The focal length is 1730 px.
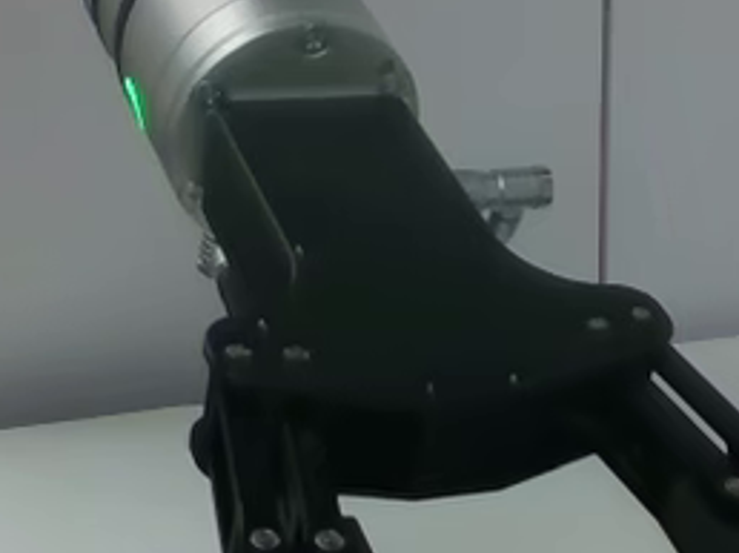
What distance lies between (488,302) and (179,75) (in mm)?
105

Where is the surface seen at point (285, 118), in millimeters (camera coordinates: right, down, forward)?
(-18, -34, 374)

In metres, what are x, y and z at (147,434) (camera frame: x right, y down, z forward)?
(-0.109, 0.077, 0.845)

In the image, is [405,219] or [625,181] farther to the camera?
[625,181]

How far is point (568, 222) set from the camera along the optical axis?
0.900 metres

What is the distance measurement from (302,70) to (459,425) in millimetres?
114

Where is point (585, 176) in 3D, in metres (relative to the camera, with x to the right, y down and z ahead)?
(0.109, -0.051, 0.892)

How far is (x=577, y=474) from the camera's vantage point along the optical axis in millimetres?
782

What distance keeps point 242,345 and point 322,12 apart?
108 mm

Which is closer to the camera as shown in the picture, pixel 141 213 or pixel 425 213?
pixel 425 213

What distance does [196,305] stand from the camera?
885 mm

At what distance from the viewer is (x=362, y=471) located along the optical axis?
30.7cm

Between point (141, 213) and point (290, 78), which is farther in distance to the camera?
point (141, 213)

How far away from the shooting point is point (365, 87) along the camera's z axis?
390mm

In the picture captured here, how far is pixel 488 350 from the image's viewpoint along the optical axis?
1.020 feet

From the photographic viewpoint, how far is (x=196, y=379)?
898 mm

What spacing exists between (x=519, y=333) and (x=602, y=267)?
1.986 feet

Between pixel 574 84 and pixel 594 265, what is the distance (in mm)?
98

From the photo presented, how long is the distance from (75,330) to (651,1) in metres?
0.329

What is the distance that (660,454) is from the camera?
1.012 feet

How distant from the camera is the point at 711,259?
0.923 m
